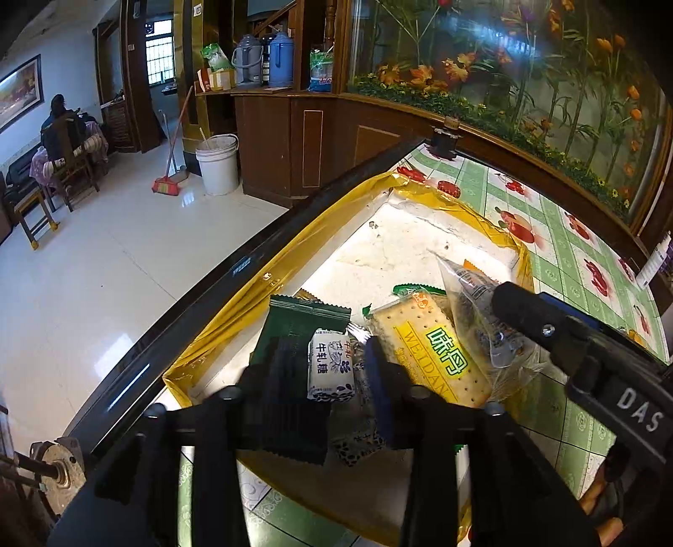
Which is further off, the yellow-labelled cracker packet or the small white nougat candy?
=> The yellow-labelled cracker packet is farther.
Estimate the small white nougat candy's real width, not how big it looks in the image.
=> 0.8 in, roughly.
